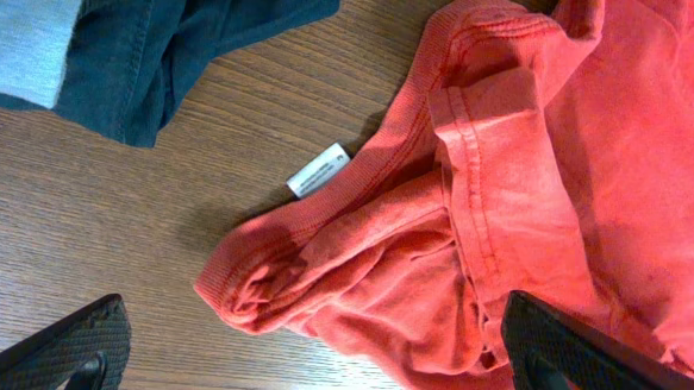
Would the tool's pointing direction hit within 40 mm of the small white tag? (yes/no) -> yes
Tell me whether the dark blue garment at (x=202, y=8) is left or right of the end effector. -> left
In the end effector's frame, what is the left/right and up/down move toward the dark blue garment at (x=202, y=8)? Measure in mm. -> 43 left / 65 up
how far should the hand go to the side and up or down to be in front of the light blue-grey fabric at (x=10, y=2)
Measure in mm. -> 79 left / 69 up
